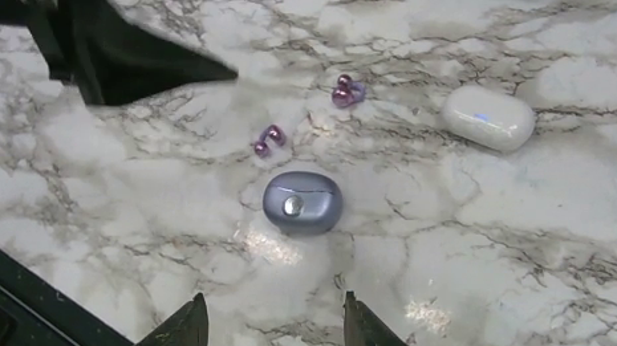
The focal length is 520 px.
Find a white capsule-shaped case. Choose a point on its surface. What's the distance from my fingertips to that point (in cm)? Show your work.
Where the fingertips would meet: at (274, 313), depth ≈ 14.9 cm
White capsule-shaped case: at (491, 118), depth ≈ 36.8 cm
Ahead = object depth - fingertip depth = 36.8 - 14.9 = 21.9 cm
Right of the fingertips ≈ 14.5 cm
Down from the fingertips ≈ -10.9 cm
Total distance = √(ahead² + right² + down²) = √(21.9² + 14.5² + (-10.9)²) = 28.4 cm
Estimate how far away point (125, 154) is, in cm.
51.7
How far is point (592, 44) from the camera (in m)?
0.39
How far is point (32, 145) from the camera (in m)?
0.57
